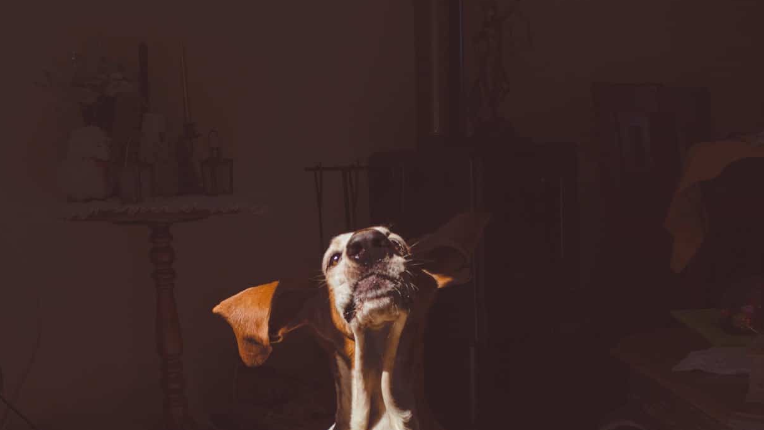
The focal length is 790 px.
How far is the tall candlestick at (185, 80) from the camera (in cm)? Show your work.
Opposite edges: (182, 46), (188, 124)
True size: about 22.8 cm
Size in pixels = sqrt((188 - 182)^2 + (124 - 46)^2) = 78 px
Distance = focal length * true size / size in pixels = 790 * 22.8 / 78 = 230.9 cm
